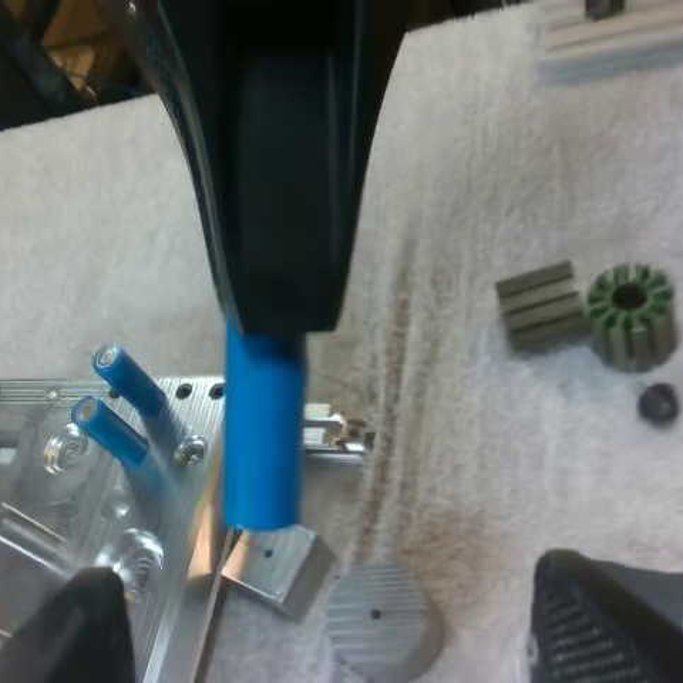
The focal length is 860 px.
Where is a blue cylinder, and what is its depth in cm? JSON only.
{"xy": [266, 366], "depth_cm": 17.9}
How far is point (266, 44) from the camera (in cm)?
15.7
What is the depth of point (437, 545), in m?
0.437
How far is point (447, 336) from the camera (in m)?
0.501
